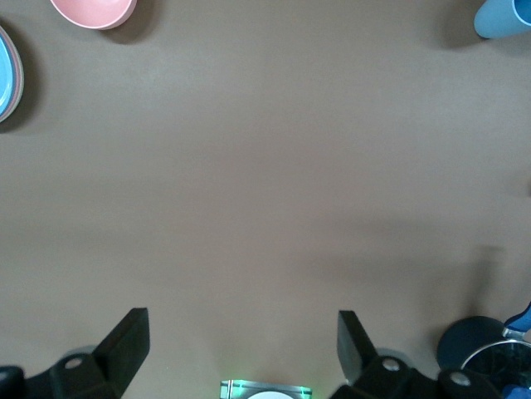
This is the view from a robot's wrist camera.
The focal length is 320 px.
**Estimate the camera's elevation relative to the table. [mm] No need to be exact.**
579 mm.

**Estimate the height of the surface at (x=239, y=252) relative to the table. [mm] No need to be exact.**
0 mm.

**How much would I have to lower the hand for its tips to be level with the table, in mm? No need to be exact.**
433 mm.

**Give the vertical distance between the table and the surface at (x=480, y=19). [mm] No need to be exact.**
15 mm.

